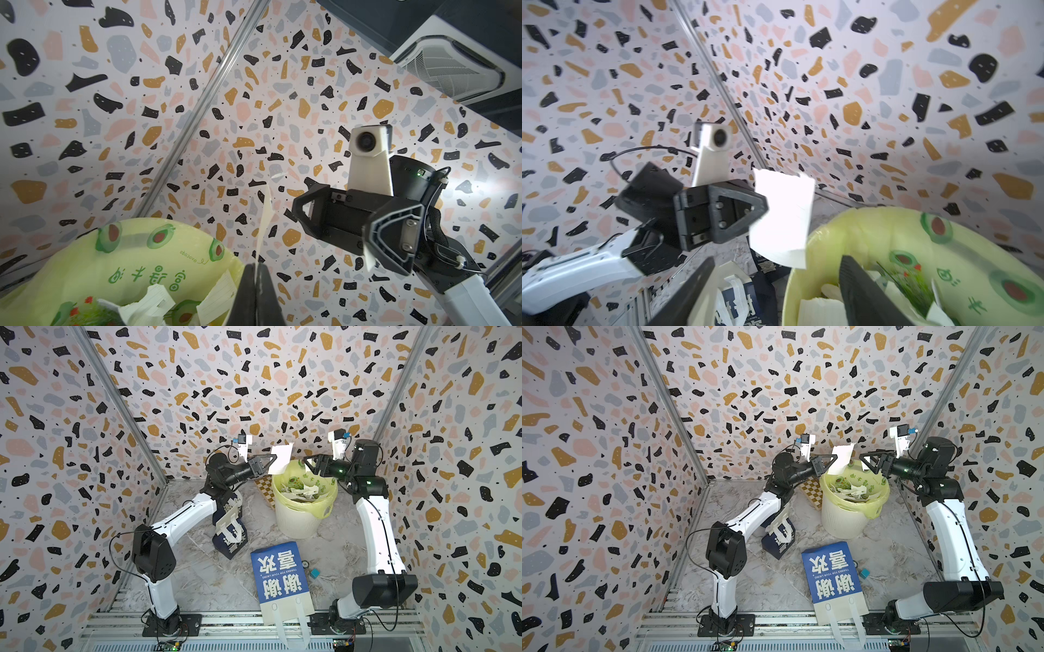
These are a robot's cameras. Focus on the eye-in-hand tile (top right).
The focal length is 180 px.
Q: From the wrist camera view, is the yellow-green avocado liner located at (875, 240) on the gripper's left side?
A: No
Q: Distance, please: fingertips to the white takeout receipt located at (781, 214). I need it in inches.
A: Approximately 2.9 inches
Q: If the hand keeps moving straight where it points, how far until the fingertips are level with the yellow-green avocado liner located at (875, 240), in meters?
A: Approximately 0.163 meters
